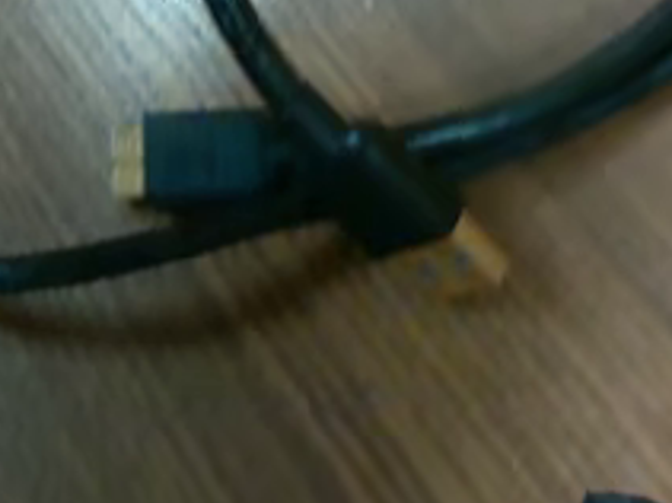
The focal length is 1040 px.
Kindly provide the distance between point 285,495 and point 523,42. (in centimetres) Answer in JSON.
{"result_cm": 8.4}

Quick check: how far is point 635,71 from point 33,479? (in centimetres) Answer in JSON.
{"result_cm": 11.2}

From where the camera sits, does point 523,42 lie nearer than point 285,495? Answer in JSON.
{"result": false}

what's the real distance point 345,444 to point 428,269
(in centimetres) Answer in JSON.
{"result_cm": 3.0}

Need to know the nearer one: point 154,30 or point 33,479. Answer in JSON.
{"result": "point 33,479"}

